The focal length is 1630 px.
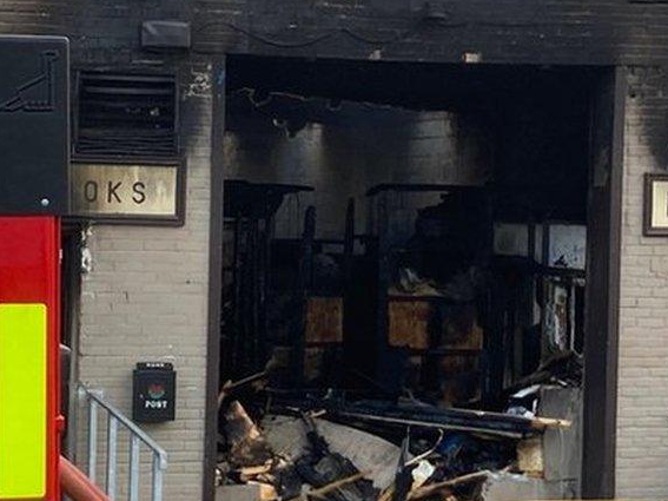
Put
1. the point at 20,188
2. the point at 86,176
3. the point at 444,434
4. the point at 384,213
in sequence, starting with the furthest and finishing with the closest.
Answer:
1. the point at 384,213
2. the point at 444,434
3. the point at 86,176
4. the point at 20,188

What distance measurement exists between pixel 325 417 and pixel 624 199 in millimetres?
3356

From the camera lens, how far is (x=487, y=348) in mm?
15576

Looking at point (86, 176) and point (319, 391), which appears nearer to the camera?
point (86, 176)

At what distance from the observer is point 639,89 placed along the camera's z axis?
1223 centimetres

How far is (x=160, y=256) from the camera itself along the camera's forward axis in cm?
1173

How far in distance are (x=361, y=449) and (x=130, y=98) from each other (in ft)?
12.4

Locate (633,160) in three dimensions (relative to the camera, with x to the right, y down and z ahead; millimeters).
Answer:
(2244, -672, 12243)

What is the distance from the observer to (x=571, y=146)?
572 inches

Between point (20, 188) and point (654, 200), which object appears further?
point (654, 200)

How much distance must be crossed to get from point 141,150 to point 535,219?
477 cm

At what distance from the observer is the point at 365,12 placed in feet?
38.8

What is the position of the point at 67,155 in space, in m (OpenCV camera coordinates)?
(-0.47, -0.17, 2.87)

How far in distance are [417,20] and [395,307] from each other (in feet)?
13.8

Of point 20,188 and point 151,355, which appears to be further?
point 151,355

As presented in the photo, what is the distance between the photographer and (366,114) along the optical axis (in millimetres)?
18187

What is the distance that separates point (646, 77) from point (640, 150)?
1.80 ft

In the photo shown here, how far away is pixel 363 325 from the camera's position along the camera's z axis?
642 inches

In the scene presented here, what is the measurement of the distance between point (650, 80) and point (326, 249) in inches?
229

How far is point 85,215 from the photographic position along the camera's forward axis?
11.6 m

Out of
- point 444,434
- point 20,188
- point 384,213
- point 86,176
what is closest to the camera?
point 20,188

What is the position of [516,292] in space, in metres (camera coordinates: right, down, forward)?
(1.74, 0.40, 15.59)

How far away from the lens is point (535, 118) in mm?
14950
